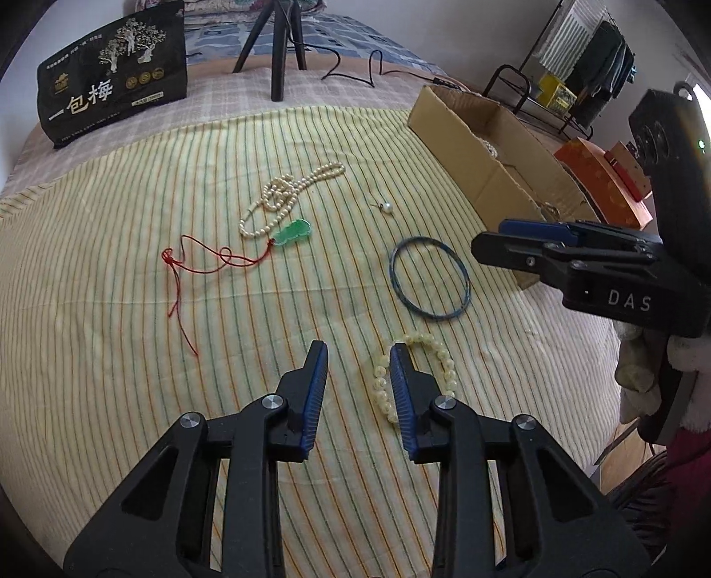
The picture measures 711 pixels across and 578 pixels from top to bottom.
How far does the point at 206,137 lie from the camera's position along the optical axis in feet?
0.716

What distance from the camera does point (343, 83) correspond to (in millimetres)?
345

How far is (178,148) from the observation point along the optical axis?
0.203 metres

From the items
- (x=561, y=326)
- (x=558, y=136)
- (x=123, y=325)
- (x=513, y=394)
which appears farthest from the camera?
(x=558, y=136)

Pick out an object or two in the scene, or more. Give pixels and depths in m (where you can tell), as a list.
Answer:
- blue bangle (429,277)
- cardboard box (467,147): 0.233 m
- pearl necklace (286,195)
- single pearl (388,207): 0.220 m
- clothes rack (573,58)
- cream bead bracelet (441,353)

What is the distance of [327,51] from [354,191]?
533 mm

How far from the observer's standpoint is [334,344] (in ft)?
0.530

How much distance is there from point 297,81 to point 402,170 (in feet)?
0.780

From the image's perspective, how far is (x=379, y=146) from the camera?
0.267m

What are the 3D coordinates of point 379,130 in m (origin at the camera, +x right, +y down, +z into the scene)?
(0.027, -0.174, 0.285)

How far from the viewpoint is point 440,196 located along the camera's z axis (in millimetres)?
250

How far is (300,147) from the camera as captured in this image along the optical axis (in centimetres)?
23.6

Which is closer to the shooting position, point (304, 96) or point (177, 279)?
point (177, 279)

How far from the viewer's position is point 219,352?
14.1 cm

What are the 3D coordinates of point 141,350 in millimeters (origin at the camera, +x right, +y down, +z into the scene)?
(-132, 43, 125)

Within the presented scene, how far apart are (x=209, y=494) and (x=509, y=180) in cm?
27.1

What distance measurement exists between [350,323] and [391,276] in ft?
0.152
